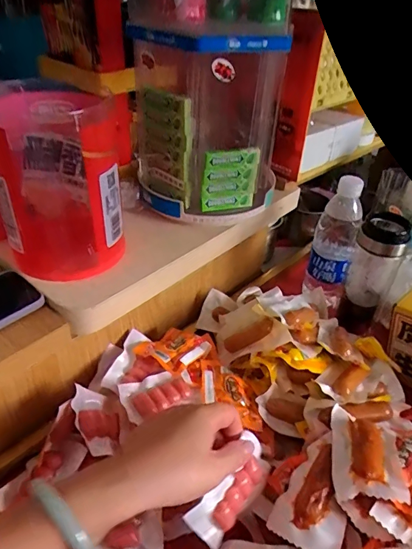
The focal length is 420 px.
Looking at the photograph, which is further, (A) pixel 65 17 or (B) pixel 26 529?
(A) pixel 65 17

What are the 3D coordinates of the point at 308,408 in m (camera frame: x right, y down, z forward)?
(0.113, 0.148, 0.467)

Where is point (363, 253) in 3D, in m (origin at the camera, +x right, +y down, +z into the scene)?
(0.214, -0.029, 0.576)

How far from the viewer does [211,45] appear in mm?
465

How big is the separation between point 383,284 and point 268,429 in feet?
0.857

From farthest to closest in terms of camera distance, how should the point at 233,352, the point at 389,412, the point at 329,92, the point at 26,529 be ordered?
the point at 329,92 → the point at 233,352 → the point at 389,412 → the point at 26,529

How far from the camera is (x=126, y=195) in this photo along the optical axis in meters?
0.630

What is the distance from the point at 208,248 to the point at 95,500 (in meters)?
0.356

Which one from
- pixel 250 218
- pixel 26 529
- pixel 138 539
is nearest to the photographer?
pixel 26 529

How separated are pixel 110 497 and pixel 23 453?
19.4cm

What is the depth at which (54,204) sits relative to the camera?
59.2 cm

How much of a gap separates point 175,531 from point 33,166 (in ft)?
1.502

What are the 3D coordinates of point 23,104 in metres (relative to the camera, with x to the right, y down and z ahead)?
(-0.220, -0.206, 0.511)

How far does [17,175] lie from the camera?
0.474m

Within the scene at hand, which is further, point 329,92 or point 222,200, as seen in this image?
point 329,92

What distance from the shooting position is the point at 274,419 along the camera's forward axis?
1.572 ft

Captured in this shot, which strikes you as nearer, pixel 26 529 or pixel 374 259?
pixel 26 529

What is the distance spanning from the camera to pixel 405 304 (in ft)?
1.743

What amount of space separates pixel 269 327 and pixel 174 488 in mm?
239

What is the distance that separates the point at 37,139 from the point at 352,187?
16.68 inches

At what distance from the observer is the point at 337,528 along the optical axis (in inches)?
14.07

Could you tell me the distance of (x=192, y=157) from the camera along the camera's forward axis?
559 mm

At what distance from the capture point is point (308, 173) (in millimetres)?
729
